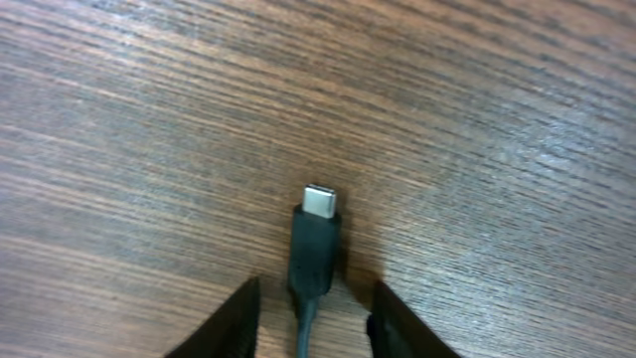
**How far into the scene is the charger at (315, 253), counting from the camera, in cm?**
That's 8.2 cm.

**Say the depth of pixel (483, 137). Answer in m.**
The depth is 0.074 m.

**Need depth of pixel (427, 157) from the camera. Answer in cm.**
Close to 7.6 cm.

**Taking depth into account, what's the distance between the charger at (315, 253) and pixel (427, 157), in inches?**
Around 1.4 in, point to point.

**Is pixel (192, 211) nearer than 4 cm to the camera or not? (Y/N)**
N

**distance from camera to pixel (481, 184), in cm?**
7.8 cm.

